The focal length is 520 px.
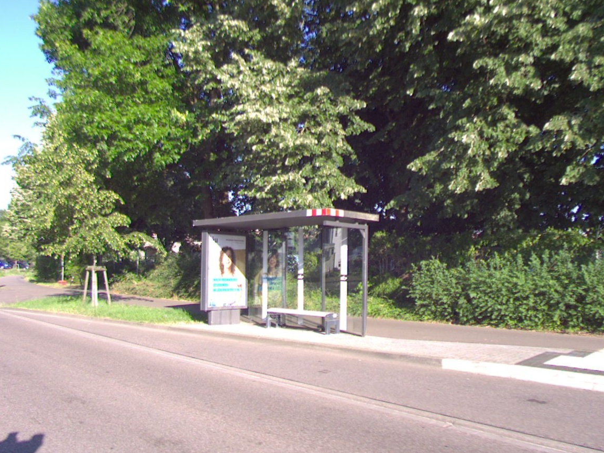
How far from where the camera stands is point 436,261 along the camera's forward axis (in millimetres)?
13131

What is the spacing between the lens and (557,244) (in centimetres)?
1242

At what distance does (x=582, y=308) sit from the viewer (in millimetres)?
11660

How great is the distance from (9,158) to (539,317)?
14.4 metres

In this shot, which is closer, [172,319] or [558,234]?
[558,234]

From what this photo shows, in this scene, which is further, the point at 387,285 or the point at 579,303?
the point at 387,285

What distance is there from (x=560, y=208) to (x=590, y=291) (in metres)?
3.78

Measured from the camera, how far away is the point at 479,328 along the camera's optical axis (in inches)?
468

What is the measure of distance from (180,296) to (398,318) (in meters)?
10.2

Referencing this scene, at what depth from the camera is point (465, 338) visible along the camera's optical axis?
10299mm

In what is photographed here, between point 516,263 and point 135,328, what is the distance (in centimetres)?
928

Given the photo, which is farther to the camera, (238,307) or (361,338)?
(238,307)

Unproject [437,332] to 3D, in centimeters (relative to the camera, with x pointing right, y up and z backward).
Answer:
(294, -223, -1122)

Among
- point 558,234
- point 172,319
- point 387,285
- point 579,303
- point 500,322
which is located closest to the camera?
point 579,303

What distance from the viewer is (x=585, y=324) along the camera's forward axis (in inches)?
415

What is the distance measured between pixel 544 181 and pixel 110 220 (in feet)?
41.5

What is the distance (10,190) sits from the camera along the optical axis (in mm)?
34898

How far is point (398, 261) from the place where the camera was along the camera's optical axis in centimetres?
1804

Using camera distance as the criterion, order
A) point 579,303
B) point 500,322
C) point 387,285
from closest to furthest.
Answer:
point 579,303 < point 500,322 < point 387,285

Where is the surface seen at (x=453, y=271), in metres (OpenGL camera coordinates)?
(3.81, -1.11, -13.07)

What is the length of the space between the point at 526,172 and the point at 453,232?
10.9 ft

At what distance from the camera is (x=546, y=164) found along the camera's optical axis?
14129 mm

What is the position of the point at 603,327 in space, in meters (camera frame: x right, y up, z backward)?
(6.06, -1.97, -10.37)
